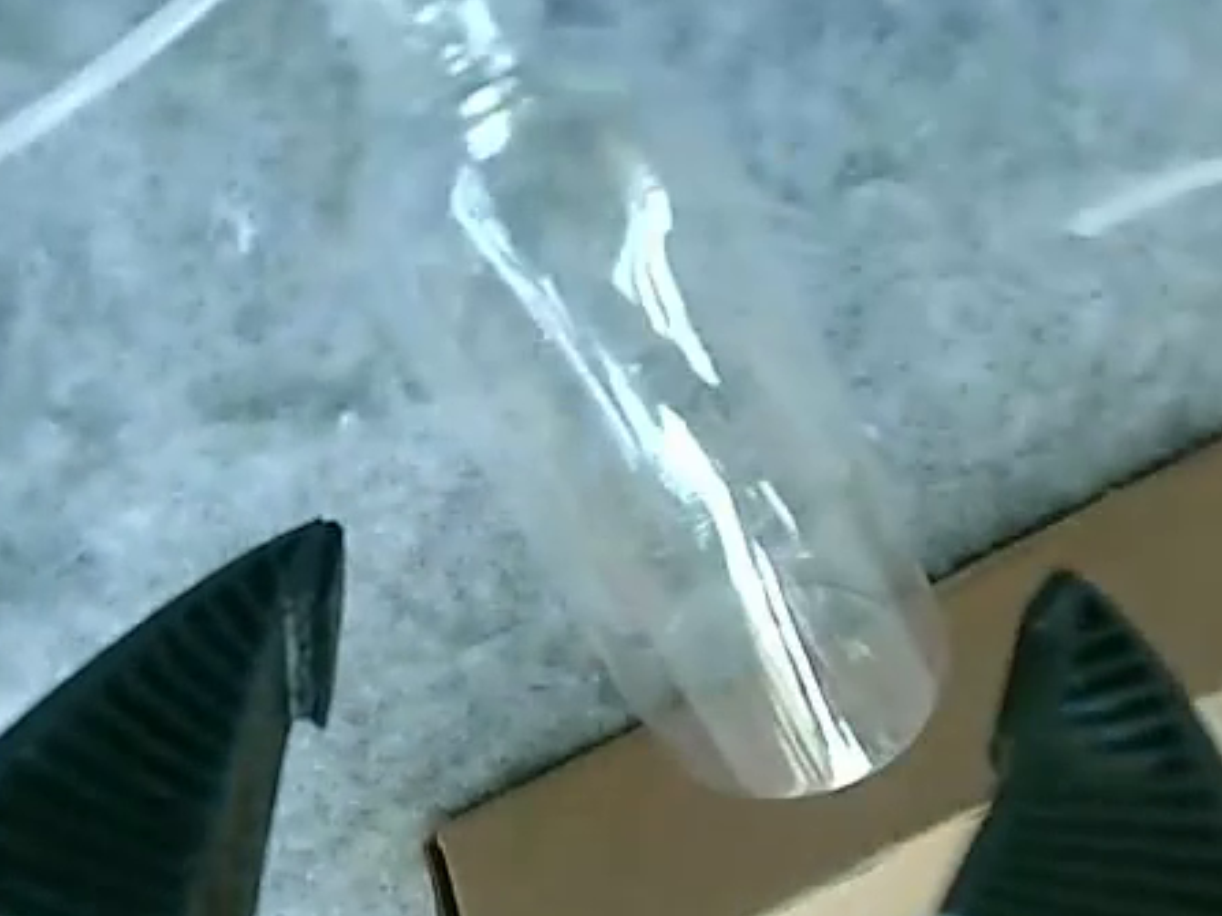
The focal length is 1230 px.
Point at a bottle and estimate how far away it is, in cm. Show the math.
Position in the image: (580, 302)
Edges: (473, 453), (767, 263)
Apparent span = √((767 − 473)² + (453 − 263)²) = 350 px
Real span ≈ 4.8 cm
Depth = focal length × real span / apparent span = 1230 × 4.8 / 350 = 16.9 cm
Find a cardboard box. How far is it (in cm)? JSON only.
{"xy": [611, 865], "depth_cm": 17.6}
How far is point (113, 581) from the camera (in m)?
0.16
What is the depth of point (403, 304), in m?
0.16
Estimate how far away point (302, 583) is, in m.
0.11
